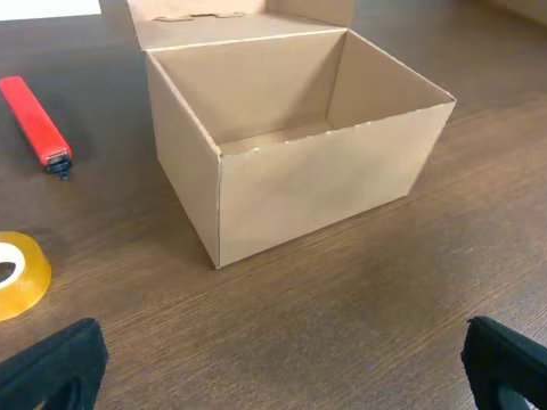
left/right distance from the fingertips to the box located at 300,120 Close to 1.2 cm to the right.
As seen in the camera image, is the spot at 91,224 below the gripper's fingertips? No.
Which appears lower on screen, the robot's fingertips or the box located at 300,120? The robot's fingertips are lower in the camera image.
